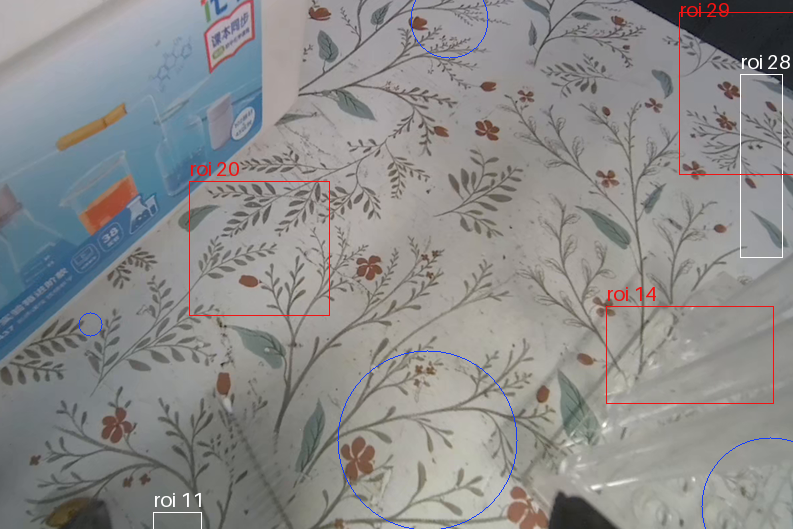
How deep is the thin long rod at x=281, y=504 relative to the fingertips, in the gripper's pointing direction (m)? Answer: 0.065 metres.
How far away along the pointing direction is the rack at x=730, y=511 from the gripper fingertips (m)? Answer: 0.068 metres.
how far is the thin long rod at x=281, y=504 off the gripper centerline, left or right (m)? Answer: 0.020 metres left.
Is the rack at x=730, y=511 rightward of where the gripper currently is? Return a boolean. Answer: True
